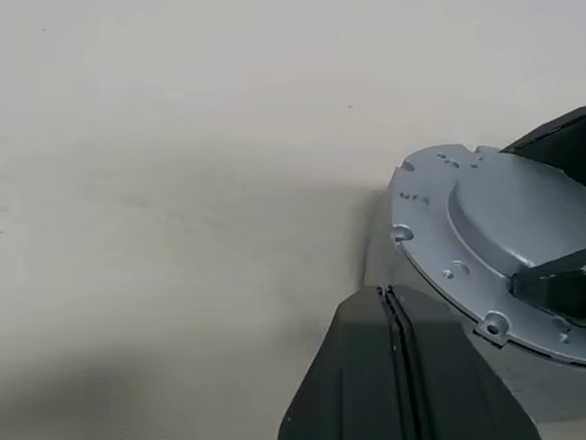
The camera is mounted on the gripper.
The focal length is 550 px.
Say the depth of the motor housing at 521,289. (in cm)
approx. 12.7 centimeters
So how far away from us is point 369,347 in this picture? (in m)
approx. 0.070 meters
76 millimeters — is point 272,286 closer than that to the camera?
nope
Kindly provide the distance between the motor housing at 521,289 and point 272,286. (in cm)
approx. 7.1 centimeters
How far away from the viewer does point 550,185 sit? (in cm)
approx. 16.4 centimeters
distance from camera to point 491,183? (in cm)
approx. 15.9 centimeters
